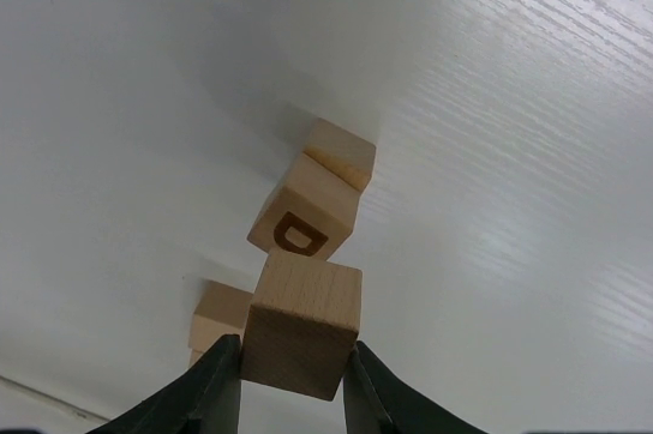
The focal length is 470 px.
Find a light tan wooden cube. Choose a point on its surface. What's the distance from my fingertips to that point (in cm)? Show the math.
Where the fingertips would meet: at (290, 345), depth ≈ 14.9 cm
Light tan wooden cube: at (303, 330), depth ≈ 13.0 cm
Ahead = object depth − fingertip depth = 13.0 − 14.9 = -1.9 cm
Right of the fingertips ≈ 0.4 cm
Down from the fingertips ≈ -0.7 cm
Distance = √(ahead² + right² + down²) = √((-1.9)² + 0.4² + (-0.7)²) = 2.1 cm
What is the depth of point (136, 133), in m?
0.23
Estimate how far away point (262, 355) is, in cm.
13.7
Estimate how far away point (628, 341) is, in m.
0.25
